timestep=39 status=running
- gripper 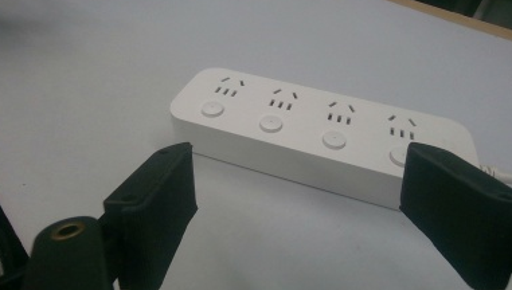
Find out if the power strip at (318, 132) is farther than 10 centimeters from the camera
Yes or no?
yes
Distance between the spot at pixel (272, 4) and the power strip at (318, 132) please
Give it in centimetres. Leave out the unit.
29.8
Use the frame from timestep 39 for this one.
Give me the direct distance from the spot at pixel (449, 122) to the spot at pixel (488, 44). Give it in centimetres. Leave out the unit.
25.2
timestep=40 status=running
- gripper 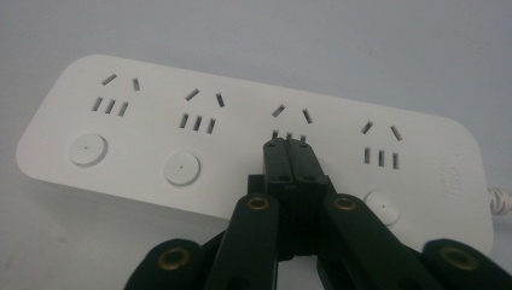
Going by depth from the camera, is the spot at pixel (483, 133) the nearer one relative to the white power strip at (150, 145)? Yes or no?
no
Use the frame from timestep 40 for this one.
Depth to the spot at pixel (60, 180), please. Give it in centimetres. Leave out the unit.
10.6
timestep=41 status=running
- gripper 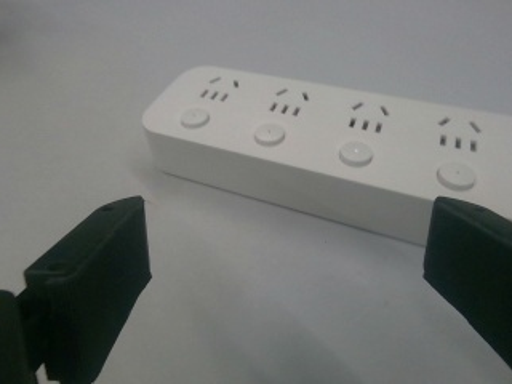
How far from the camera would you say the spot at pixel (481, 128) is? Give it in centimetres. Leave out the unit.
16.6
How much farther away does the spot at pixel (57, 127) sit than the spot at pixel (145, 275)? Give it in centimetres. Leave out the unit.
14.6
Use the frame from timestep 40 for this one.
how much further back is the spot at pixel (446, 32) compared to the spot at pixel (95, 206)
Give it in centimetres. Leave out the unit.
6.1
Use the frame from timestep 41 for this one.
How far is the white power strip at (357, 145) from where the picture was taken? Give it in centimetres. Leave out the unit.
16.1
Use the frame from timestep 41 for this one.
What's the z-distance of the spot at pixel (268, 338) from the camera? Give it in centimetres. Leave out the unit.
13.8
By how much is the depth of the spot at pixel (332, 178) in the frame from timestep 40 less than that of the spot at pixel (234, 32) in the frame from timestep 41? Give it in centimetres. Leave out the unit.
20.2
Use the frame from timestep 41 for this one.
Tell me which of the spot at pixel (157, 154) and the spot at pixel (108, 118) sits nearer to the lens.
spot at pixel (157, 154)
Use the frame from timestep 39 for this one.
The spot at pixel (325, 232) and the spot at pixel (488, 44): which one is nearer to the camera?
spot at pixel (325, 232)
